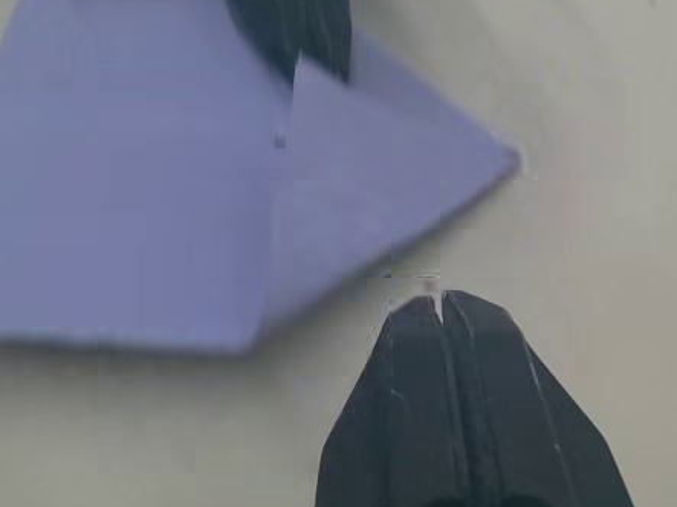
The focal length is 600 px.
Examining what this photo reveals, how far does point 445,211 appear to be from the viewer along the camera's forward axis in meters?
0.156

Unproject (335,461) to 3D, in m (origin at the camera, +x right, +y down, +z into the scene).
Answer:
(0.000, 0.022, 0.064)

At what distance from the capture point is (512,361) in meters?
0.070

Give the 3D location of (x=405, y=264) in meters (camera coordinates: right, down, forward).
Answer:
(0.017, 0.003, 0.150)

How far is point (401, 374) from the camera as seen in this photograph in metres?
0.068

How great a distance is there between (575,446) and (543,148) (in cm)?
13.3

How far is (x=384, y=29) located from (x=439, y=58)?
0.066 ft

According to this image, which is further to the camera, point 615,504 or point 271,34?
point 271,34

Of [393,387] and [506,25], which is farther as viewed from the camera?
[506,25]

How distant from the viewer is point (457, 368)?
7.0cm

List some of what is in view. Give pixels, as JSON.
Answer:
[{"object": "sheet", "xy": [130, 206]}]

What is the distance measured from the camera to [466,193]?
0.162 m

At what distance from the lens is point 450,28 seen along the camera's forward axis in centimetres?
19.8

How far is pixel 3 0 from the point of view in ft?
0.592

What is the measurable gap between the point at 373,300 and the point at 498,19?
12.0cm

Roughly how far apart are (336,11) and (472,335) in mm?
120

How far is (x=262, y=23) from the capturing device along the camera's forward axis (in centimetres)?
16.0
